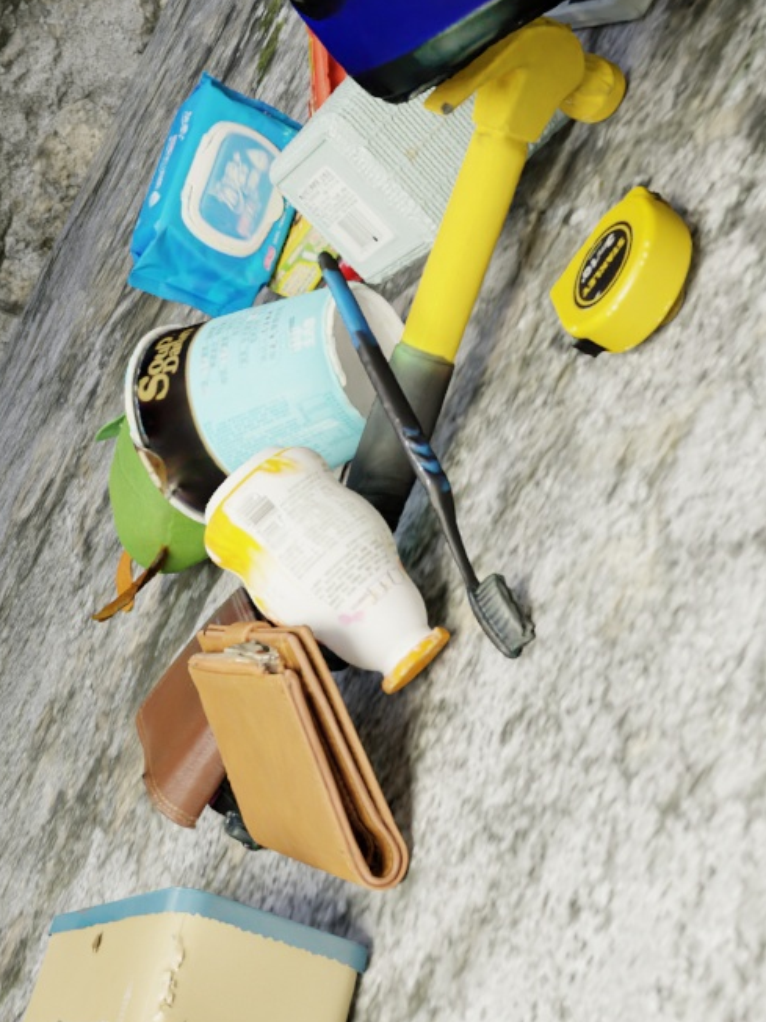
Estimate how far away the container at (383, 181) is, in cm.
68.2
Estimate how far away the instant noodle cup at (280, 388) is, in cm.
72.4
